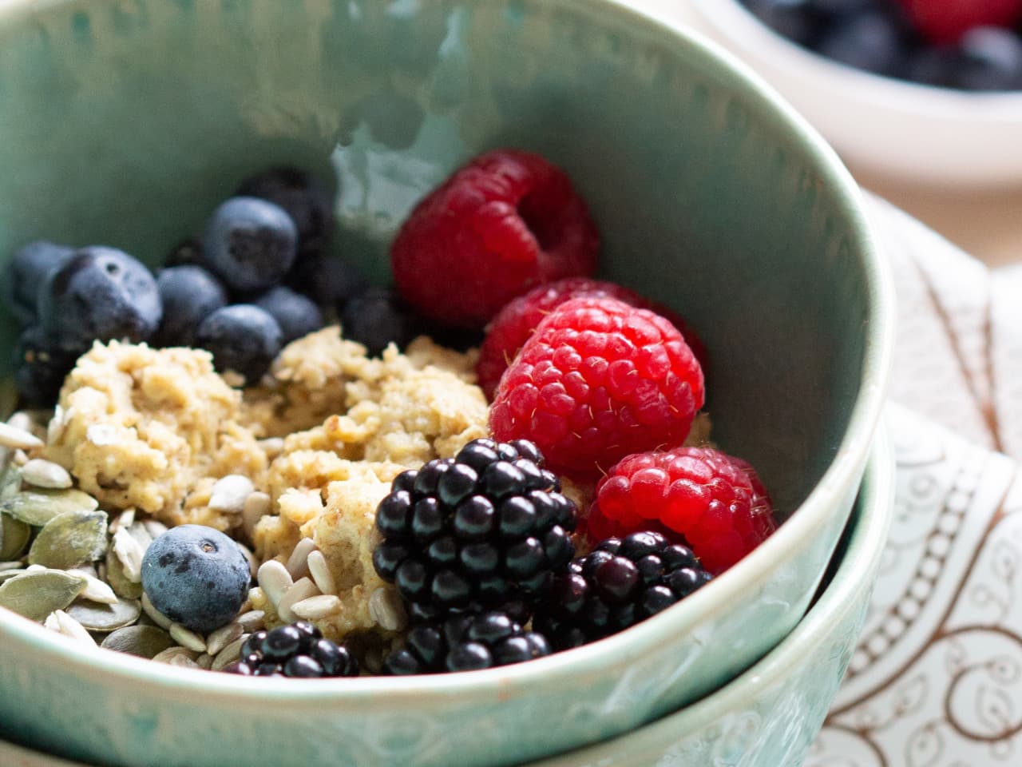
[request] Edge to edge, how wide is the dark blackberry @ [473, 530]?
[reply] 0.8in
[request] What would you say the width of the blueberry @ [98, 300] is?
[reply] 0.6in
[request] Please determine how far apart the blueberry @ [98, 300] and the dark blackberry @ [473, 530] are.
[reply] 2.6in
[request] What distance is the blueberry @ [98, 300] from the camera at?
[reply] 8.8in
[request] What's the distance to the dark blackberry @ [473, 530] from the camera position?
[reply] 7.2in
